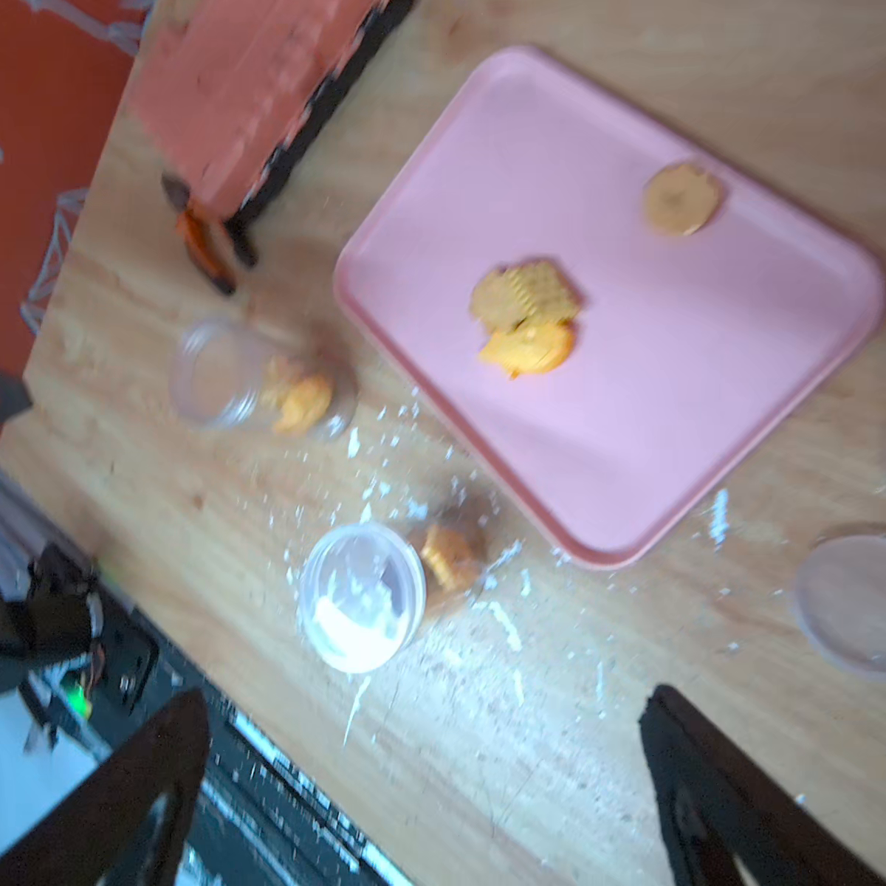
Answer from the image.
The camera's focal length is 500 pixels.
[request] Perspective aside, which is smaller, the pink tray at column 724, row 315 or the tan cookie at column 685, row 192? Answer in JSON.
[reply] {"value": "tan cookie"}
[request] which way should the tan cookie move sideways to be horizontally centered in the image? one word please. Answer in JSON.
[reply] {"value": "left"}
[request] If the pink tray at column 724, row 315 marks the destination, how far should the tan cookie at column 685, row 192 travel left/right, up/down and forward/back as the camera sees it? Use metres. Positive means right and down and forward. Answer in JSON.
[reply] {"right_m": 0.020, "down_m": 0.071, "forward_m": -0.006}
